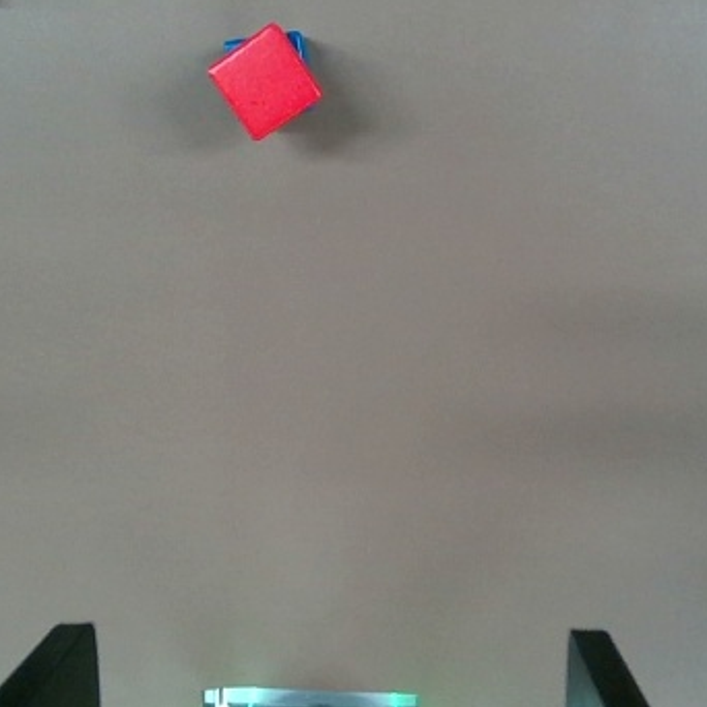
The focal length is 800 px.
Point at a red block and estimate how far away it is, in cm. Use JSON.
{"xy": [265, 81], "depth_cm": 46.6}
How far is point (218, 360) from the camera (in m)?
0.623
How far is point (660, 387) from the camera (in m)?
0.645
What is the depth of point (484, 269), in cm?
60.9
